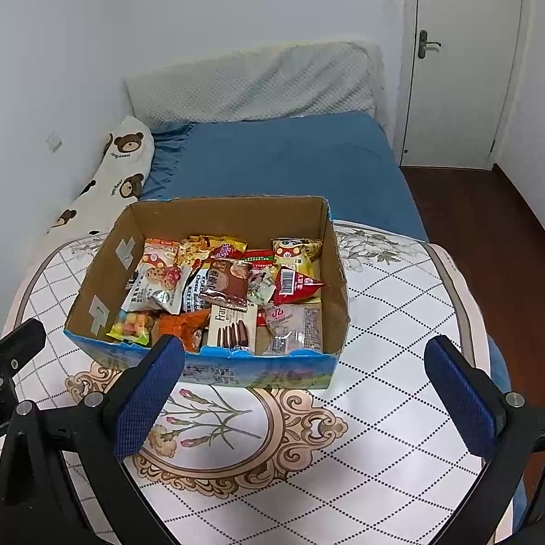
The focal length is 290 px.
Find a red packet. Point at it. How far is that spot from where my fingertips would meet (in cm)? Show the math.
Where the fingertips would meet: at (306, 333), depth ~ 12.9 cm
Red packet: at (294, 287), depth ~ 40.5 cm
Ahead = object depth - fingertip depth = 40.5 - 12.9 = 27.6 cm
Right of the fingertips ~ -1.4 cm
Down from the fingertips ~ 1.1 cm
Distance = sqrt(ahead**2 + right**2 + down**2) = sqrt(27.6**2 + (-1.4)**2 + 1.1**2) = 27.7 cm
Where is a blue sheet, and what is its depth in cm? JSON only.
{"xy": [335, 156], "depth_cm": 129.2}
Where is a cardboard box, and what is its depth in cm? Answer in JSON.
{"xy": [257, 220], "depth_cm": 48.2}
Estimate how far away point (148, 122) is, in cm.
150.0
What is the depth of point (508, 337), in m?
1.160
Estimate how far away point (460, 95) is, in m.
1.641
